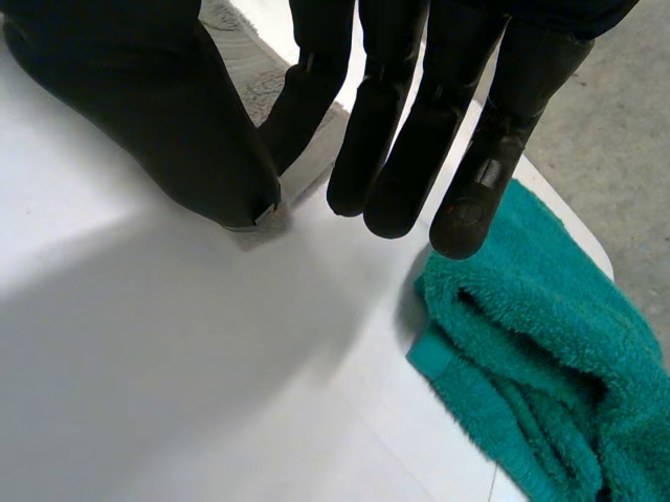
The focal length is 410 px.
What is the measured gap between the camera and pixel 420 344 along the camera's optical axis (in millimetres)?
206

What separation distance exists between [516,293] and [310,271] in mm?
92

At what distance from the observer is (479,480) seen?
7.80 inches

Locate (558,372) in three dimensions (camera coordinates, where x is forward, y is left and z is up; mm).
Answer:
(203, -113, -62)

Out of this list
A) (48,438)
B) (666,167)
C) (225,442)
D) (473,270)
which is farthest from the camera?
(666,167)

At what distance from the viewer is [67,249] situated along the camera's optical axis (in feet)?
0.451

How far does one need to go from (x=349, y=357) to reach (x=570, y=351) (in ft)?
0.323

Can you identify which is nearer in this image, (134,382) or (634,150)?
(134,382)

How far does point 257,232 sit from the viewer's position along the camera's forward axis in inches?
7.50

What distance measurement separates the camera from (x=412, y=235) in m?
0.274

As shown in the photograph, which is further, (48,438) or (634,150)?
(634,150)

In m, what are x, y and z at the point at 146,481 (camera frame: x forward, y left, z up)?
(0.123, 0.056, -0.071)

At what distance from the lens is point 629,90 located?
512 millimetres

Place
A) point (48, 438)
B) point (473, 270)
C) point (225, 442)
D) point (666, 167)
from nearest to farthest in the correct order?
point (48, 438) → point (225, 442) → point (473, 270) → point (666, 167)

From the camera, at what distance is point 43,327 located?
124 mm

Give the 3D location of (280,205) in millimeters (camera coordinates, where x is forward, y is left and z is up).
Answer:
(209, 26, 21)

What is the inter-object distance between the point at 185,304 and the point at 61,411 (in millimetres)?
50

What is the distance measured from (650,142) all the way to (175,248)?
60.9cm

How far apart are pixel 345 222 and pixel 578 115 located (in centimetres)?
47.9

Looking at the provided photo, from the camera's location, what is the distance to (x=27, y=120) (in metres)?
0.150

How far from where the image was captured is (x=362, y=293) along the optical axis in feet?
0.699

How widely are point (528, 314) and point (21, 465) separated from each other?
180 millimetres

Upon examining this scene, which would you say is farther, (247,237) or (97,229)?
(247,237)
